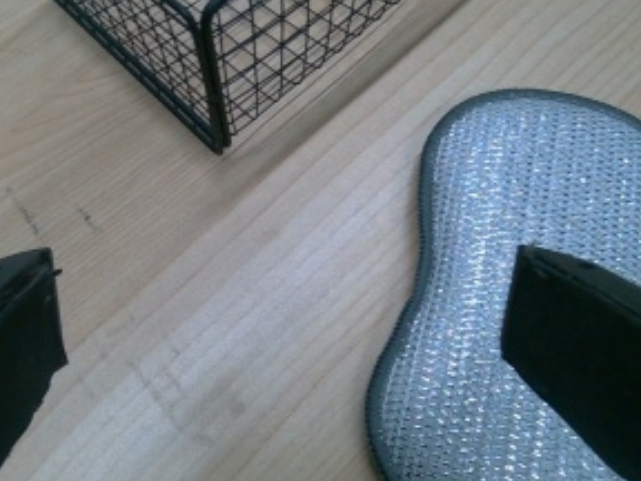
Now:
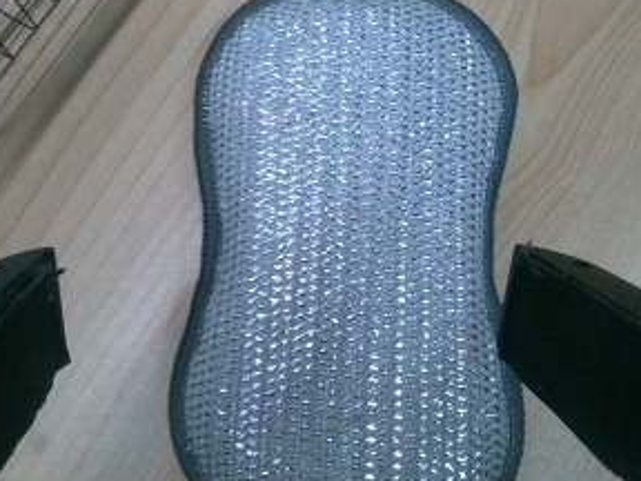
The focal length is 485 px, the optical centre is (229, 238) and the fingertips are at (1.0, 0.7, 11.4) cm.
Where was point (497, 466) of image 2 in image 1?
out of view
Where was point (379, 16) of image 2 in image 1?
[588, 125]
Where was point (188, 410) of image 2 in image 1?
[386, 405]
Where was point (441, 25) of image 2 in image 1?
[640, 142]
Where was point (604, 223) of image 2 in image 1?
out of view
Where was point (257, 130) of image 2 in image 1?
[475, 191]
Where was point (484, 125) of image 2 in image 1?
out of view
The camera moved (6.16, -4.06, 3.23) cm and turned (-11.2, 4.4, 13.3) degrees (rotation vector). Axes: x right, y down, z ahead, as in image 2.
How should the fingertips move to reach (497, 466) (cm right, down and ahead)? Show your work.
Match in image 1: out of view, so can't triangulate
Depth by eye ≈ 13.3 cm
Right of the camera = (x − centre x) × depth ÷ focal length = (497 − 229) × 13.3 ÷ 485 = 7.3 cm
Down from the camera = (y − centre y) × depth ÷ focal length = (466 − 238) × 13.3 ÷ 485 = 6.3 cm
From the fingertips = (right, down, depth) − fingertips = (7.3, 6.3, 13.3) − (1.0, 0.7, 11.4) = (6.3, 5.6, 1.9) cm
Is that point where the fingertips would close? no
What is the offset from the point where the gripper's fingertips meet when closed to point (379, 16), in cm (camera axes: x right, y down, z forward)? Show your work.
Match in image 1: (588, 125)
Lens distortion: small
Without the rotation = (588, 125) rotated by (11.2, -4.4, -13.3) degrees = (513, -52)
Shift in x = 513 − 379 = 134 px
Pixels from centre = 513 − 229 = 284 px
Depth = (focal length × move right − pixels from centre × move ahead) ÷ shift = (485 × 6.16 − 284 × 3.23) ÷ 134 = (2987.6 − 917.32) ÷ 134 = 2070.28 ÷ 134 = 15.4 cm
Right of the camera = (x − centre x) × depth ÷ focal length = (379 − 229) × 15.4 ÷ 485 = 4.8 cm
Down from the camera = (y − centre y) × depth ÷ focal length = (16 − 238) × 15.4 ÷ 485 = -7.0 cm
From the fingertips = (right, down, depth) − fingertips = (4.8, -7.0, 15.4) − (1.0, 0.7, 11.4) = (3.8, -7.7, 4.0) cm
Is that point where the fingertips would close? no
